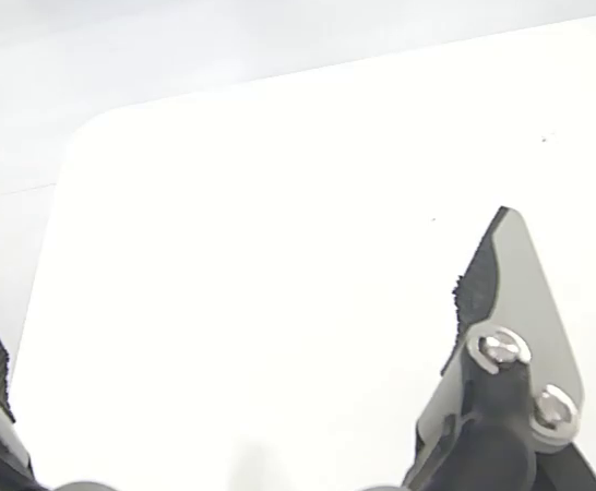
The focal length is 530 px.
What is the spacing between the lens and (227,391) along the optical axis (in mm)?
302

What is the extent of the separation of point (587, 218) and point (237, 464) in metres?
0.262

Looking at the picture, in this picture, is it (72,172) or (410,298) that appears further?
(72,172)

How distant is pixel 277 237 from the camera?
362 mm

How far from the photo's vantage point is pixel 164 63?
6.026 feet

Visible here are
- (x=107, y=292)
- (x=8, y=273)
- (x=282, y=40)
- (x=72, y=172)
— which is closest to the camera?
(x=107, y=292)

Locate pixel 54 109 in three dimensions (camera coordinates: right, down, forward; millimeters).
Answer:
(-872, -483, 1744)

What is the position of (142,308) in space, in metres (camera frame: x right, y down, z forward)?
(-0.101, 0.041, 0.336)

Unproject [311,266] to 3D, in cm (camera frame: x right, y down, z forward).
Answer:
(0.8, 1.3, 34.5)

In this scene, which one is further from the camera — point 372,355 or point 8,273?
point 8,273

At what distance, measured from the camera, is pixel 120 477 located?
0.278 meters

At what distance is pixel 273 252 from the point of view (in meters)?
0.354

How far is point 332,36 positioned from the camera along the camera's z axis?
5.937ft

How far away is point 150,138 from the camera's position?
1.418 feet

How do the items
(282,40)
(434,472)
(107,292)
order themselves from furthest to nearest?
1. (282,40)
2. (107,292)
3. (434,472)

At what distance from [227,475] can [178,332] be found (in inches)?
3.49

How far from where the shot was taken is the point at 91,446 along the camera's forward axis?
0.288m

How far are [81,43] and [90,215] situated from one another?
193.9 cm

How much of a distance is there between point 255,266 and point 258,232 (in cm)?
2.8

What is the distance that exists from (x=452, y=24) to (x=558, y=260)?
5.450ft

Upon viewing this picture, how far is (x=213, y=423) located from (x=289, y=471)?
48 millimetres

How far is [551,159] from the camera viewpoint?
383mm
